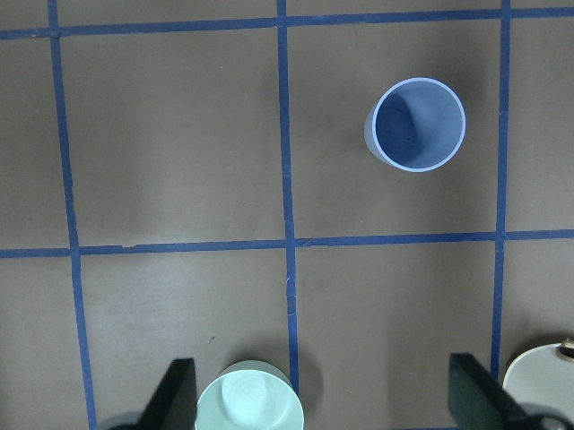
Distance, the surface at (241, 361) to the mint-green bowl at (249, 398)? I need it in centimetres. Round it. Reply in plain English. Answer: The direct distance between the surface at (241, 361) and the mint-green bowl at (249, 398) works out to 5 centimetres.
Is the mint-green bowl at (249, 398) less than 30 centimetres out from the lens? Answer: nope
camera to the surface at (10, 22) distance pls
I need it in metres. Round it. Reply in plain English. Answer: In this image, the depth of the surface at (10, 22) is roughly 0.44 metres.
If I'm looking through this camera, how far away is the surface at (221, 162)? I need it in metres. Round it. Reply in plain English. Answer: In this image, the depth of the surface at (221, 162) is roughly 0.46 metres.
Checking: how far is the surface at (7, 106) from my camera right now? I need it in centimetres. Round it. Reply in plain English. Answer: The distance between the lens and the surface at (7, 106) is 45 centimetres.
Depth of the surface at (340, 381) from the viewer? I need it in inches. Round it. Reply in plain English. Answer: From where the picture was taken, the surface at (340, 381) is about 19 inches away.
